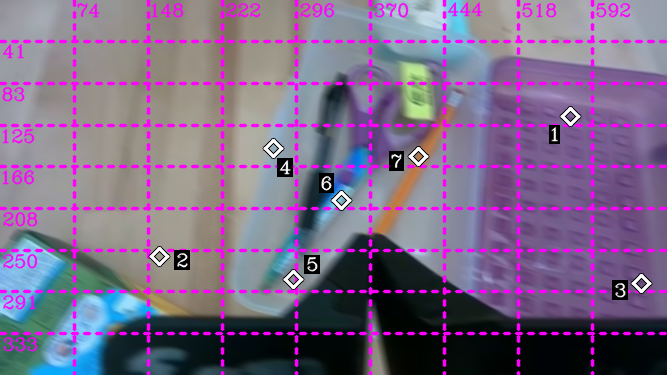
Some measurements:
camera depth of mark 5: 0.208m.
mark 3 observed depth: 0.226m.
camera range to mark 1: 0.270m.
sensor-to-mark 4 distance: 0.238m.
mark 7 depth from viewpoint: 0.237m.
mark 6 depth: 0.221m.
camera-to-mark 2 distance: 0.206m.
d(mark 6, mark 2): 0.118m.
